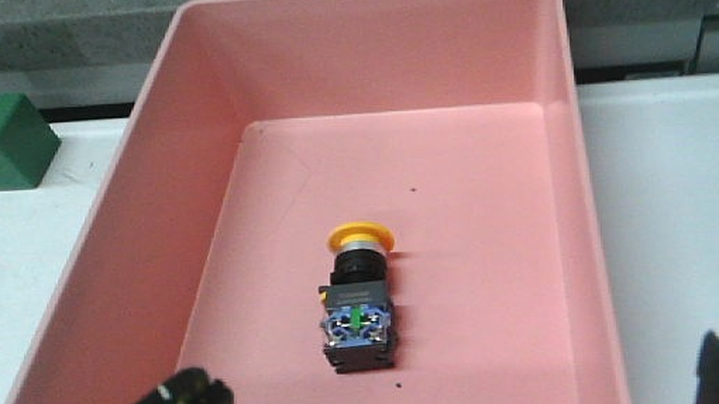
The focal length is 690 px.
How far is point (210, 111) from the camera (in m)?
0.452
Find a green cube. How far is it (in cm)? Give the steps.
Position in the image: (27, 140)
Endpoints: (28, 100), (28, 187)
Size in the image = 187 − 100 = 87 px
True size ≈ 6.1 cm
Depth = focal length × true size ÷ size in the image = 690 × 6.1 ÷ 87 = 48.4 cm
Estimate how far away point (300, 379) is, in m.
0.371
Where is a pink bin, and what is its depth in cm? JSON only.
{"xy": [409, 106], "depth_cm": 49.2}
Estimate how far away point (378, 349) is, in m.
0.352
